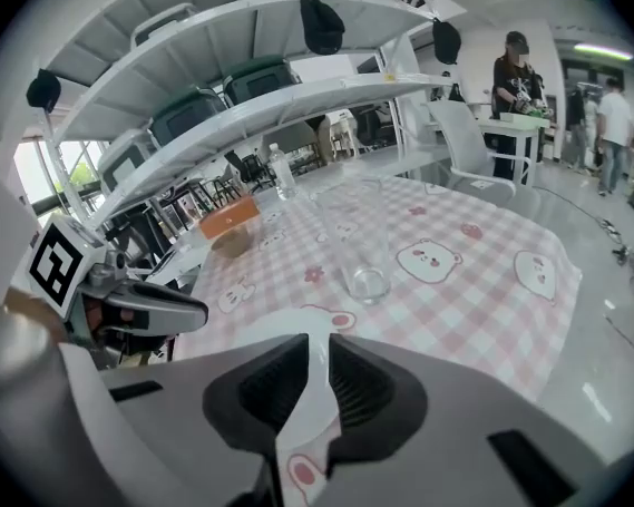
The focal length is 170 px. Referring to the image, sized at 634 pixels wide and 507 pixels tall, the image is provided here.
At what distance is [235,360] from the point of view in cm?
6.9

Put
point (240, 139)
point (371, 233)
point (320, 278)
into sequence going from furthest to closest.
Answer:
point (240, 139) > point (320, 278) > point (371, 233)

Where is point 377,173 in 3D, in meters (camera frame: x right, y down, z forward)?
(0.277, -0.371, 0.708)

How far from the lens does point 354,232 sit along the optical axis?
5.52 inches

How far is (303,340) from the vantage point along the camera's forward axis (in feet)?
0.322

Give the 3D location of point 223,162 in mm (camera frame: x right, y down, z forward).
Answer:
(-2025, -1975, 3111)

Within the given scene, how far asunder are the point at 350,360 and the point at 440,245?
0.740 ft

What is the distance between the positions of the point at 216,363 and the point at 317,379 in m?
0.124

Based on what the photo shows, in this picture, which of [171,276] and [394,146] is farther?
[394,146]

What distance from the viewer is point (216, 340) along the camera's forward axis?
0.225 meters

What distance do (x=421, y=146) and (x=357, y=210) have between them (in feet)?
4.359

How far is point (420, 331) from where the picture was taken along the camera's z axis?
145mm

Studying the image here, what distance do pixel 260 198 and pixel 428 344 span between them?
3.169ft

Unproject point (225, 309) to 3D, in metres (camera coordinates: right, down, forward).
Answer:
(-0.166, 0.101, 0.276)

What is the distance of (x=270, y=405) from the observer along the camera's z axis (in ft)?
0.213

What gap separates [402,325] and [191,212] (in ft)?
15.063

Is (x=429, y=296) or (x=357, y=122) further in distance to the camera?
(x=357, y=122)

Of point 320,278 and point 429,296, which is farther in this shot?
point 320,278

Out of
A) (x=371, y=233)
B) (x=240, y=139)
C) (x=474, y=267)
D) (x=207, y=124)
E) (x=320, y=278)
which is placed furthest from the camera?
(x=240, y=139)

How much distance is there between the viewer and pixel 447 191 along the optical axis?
12.44 inches

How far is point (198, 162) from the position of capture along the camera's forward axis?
85.7 centimetres

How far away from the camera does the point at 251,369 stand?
0.062 m

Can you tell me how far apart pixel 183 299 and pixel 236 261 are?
24.7cm
